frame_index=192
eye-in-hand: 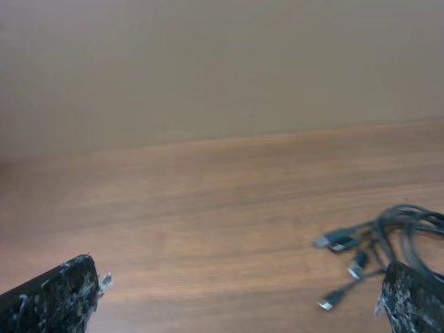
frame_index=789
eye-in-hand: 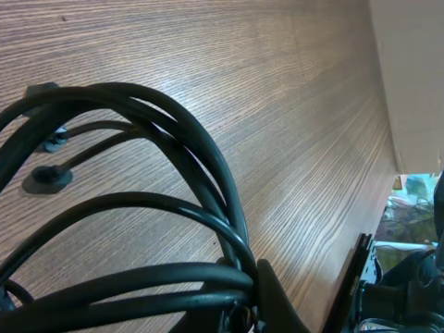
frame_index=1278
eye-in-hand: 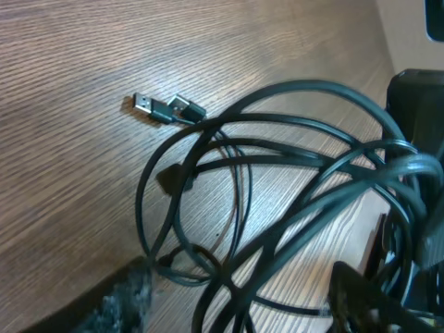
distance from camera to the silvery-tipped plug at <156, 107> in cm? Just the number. 21.6
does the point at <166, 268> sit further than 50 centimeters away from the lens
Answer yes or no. No.
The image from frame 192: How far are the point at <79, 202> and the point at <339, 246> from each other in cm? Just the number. 38.4
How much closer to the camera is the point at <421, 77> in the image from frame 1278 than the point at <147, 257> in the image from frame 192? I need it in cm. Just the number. 20.7
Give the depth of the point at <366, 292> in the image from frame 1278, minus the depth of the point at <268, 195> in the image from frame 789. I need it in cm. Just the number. -29.0
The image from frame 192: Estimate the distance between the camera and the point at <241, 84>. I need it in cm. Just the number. 57.9
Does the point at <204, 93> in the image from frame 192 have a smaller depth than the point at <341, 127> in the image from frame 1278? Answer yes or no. No.
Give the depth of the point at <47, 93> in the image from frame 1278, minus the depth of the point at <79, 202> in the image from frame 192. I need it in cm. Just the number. -30.3
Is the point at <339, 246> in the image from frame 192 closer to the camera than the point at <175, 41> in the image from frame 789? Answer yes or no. No.
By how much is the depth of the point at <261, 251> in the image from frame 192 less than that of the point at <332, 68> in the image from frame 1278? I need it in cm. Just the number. 12.8
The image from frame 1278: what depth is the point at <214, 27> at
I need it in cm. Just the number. 27.9
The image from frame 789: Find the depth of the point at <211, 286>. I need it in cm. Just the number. 7.2
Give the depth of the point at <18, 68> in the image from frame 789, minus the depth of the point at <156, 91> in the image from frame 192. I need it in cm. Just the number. -40.8
